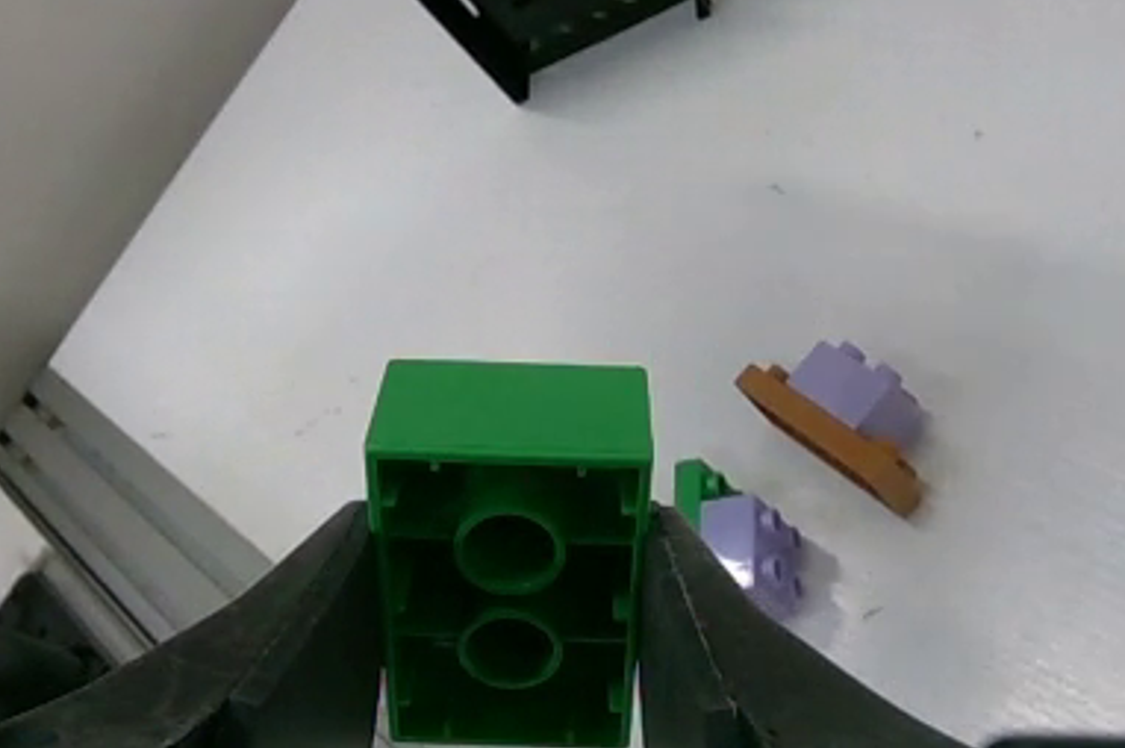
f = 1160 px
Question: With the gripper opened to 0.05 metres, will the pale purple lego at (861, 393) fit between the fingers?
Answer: yes

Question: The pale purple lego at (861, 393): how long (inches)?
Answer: 1.7 inches

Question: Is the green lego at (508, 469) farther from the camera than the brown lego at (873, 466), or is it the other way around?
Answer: the brown lego

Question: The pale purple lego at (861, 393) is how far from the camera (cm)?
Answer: 36.0 centimetres

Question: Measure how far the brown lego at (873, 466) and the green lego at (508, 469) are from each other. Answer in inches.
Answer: 9.2 inches

